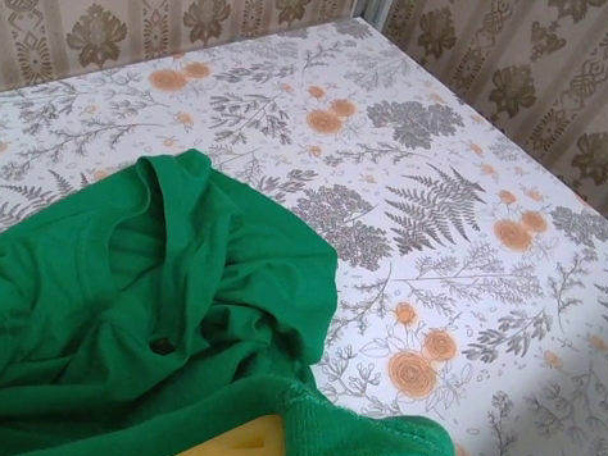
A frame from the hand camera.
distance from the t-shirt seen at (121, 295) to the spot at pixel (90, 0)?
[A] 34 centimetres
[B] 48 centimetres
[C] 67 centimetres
[A]
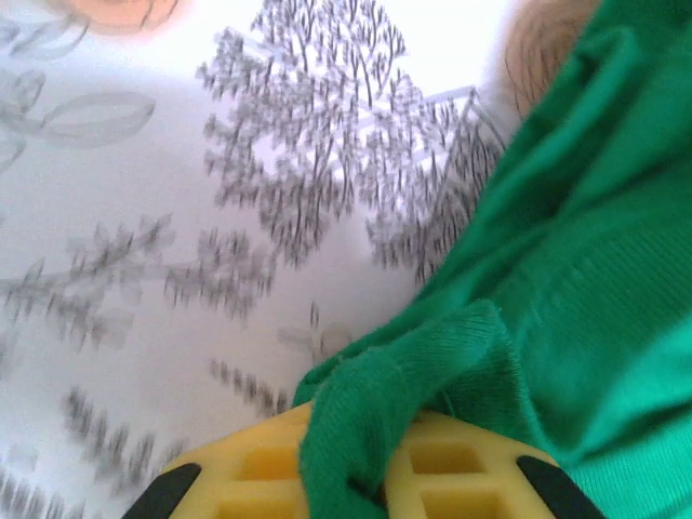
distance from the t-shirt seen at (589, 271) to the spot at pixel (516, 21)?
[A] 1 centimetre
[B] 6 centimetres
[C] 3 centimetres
[B]
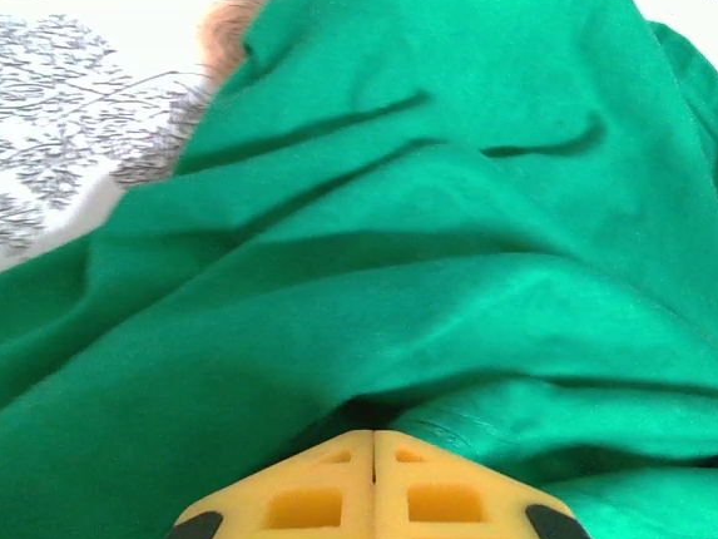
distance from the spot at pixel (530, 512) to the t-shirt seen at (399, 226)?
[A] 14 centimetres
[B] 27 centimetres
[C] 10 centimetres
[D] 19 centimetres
[C]
